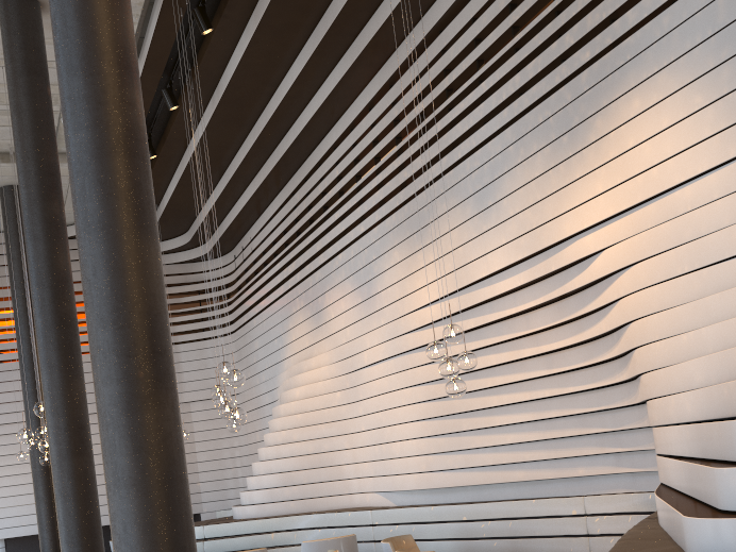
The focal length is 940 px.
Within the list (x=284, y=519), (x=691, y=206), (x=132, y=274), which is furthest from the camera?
(x=284, y=519)

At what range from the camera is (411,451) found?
9716 mm

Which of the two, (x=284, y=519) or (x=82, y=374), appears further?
(x=284, y=519)

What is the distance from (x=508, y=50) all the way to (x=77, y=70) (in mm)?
4192

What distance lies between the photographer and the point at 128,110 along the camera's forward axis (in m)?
4.45

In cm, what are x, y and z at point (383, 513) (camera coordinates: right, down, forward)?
(17, 256, 995)

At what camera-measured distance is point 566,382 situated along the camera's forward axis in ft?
25.7

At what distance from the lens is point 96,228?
4282 mm

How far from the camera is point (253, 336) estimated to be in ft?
49.4

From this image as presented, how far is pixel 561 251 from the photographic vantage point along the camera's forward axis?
7.11 meters

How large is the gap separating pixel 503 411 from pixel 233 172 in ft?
20.3

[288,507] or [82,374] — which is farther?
[288,507]

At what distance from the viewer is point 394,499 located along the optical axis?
10224 millimetres

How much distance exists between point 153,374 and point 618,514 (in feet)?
16.5

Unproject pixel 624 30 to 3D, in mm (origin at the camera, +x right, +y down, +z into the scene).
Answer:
(1642, -1545, 6338)

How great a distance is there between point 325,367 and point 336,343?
0.39m

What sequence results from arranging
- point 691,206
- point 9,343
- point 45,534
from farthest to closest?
1. point 9,343
2. point 45,534
3. point 691,206

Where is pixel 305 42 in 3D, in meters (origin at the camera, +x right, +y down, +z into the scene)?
(-0.64, -2.35, 10.07)

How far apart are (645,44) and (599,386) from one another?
2.61 metres

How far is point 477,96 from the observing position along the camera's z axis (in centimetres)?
813

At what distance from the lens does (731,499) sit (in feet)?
11.7

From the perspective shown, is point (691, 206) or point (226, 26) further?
point (226, 26)

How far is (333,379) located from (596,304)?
5148 mm
